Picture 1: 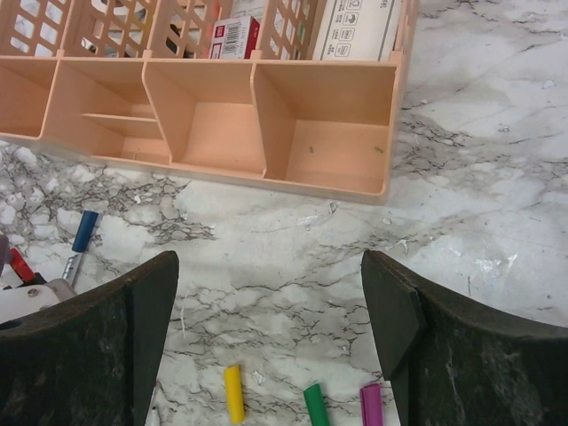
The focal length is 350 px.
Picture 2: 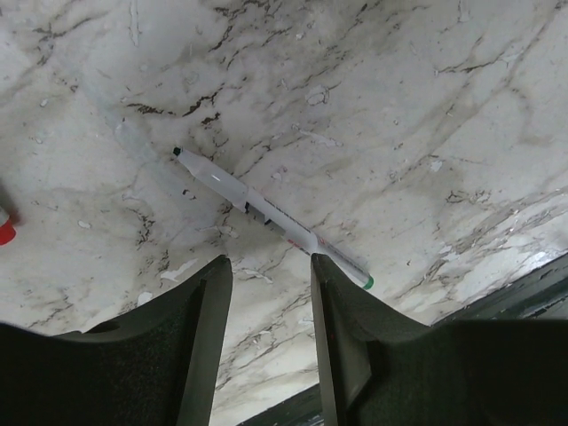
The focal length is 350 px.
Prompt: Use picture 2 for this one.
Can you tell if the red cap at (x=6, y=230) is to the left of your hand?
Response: yes

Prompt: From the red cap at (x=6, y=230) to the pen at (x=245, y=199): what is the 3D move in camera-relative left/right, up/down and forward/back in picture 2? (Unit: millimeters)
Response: right by 79, up by 12 and forward by 21

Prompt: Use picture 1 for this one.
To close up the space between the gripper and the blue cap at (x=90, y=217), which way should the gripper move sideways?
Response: left

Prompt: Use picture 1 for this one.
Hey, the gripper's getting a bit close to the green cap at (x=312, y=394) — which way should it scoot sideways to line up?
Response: right

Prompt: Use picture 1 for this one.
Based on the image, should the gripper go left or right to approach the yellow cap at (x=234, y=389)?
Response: left

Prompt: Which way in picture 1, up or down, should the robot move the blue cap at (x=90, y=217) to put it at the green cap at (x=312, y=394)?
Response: down

